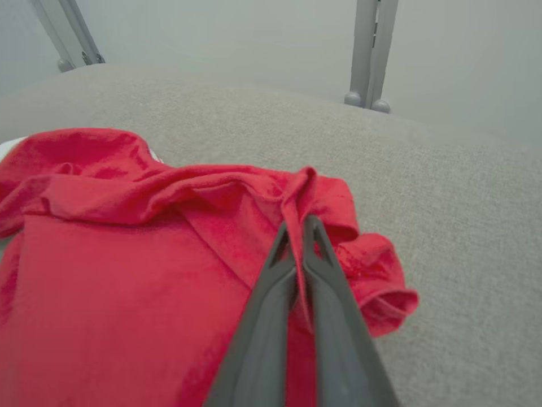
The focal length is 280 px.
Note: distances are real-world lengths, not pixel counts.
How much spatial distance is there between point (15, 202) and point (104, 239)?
0.08 metres

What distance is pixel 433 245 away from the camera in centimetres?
17.9

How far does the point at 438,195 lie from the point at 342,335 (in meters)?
0.19

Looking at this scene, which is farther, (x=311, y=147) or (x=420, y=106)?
(x=420, y=106)

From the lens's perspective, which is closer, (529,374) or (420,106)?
(529,374)

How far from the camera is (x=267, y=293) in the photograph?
0.07 metres

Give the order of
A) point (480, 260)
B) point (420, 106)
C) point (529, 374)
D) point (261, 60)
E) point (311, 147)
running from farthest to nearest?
point (261, 60), point (420, 106), point (311, 147), point (480, 260), point (529, 374)

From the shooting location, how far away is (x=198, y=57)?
32.77 inches

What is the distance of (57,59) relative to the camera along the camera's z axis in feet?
3.40

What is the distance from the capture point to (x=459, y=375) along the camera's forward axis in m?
0.13

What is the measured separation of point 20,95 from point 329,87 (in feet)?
1.95

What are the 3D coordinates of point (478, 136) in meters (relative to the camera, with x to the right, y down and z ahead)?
(0.218, -0.070, 0.276)

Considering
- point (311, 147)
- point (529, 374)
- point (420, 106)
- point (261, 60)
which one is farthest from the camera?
point (261, 60)

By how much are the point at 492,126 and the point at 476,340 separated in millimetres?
524

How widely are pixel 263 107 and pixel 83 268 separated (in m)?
0.25

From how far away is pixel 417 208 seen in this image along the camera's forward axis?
203 millimetres

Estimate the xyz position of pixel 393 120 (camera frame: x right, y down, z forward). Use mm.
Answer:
(138, -94, 307)

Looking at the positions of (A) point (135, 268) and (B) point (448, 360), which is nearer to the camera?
(B) point (448, 360)

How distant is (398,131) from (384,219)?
13.6cm

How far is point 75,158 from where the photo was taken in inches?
9.31

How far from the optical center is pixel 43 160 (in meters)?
0.23

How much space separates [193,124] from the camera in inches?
12.58

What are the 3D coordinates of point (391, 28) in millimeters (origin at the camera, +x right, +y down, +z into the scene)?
(225, -327, 501)
